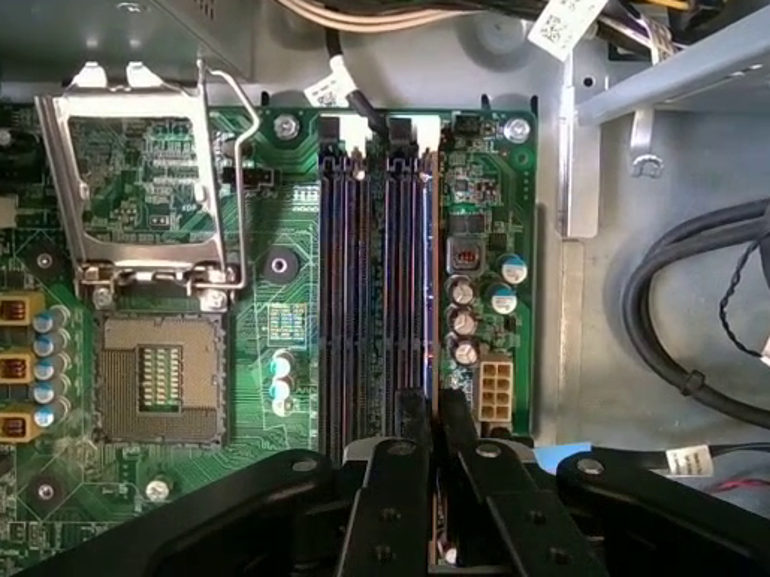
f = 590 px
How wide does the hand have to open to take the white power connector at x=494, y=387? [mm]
The white power connector at x=494, y=387: about 12mm.

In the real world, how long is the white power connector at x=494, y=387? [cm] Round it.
That's around 2cm.

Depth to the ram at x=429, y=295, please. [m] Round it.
0.17m or so.

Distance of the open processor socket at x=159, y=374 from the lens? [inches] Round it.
Estimated at 7in.

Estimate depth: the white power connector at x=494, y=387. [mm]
About 177mm.

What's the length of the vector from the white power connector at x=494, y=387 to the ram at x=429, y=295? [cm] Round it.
That's roughly 3cm.

